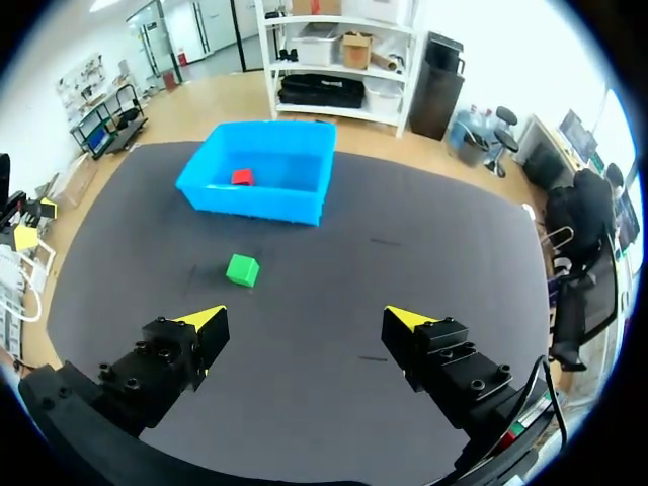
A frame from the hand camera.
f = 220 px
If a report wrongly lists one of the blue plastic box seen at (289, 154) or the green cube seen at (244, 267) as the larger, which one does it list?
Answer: the green cube
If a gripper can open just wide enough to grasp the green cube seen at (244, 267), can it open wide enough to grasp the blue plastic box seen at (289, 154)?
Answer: no
